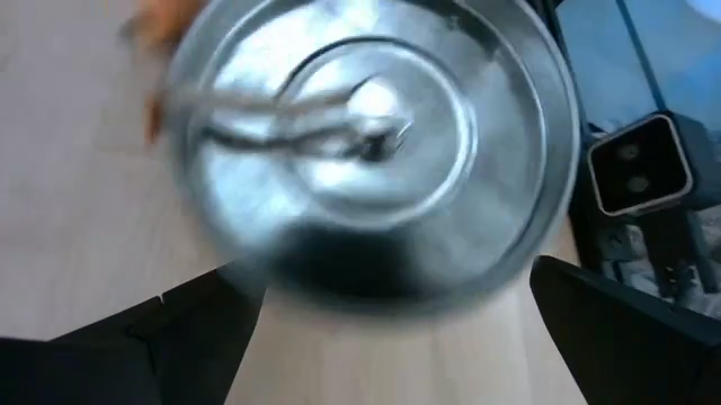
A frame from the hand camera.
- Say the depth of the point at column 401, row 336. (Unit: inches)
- 6.2 in.
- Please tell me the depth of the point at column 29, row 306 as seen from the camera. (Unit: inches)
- 4.8 in.
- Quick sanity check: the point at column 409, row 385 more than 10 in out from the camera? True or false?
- False.
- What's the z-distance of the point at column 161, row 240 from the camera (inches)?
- 5.5 in.
